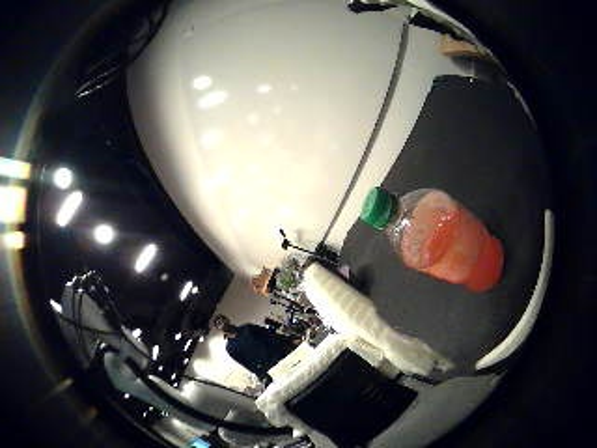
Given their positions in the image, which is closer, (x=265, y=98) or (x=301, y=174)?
(x=265, y=98)

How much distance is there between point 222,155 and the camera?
1032 millimetres

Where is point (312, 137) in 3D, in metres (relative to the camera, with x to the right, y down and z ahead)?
(0.078, -0.449, 0.708)

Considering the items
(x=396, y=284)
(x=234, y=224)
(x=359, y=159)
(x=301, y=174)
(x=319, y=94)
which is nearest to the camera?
(x=396, y=284)

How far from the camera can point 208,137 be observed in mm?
932

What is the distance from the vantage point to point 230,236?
88.79 inches

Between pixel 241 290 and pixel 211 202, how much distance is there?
14.543 feet

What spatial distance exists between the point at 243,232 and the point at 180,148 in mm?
1303

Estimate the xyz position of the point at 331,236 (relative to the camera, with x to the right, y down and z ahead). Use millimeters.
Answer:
(302, 134, 1294)

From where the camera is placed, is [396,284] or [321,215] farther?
[321,215]

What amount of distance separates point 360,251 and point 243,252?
2.388 m

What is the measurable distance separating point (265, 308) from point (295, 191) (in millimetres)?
4968

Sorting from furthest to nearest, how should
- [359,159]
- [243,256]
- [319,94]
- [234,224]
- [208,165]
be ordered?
[243,256]
[234,224]
[208,165]
[359,159]
[319,94]

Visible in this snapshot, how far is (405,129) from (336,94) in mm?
359

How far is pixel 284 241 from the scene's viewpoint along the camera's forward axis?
1.451 meters

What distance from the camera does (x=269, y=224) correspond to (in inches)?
60.12

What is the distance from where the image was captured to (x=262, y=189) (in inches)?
46.01

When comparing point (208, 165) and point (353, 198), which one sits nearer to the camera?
point (353, 198)

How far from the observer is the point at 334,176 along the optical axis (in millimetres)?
836

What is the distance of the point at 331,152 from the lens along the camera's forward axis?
733mm

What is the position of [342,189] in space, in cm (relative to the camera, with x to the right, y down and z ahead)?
(28.0, -20.0, 88.3)

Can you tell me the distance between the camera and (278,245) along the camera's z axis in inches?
71.50

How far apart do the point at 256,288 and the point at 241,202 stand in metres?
1.761
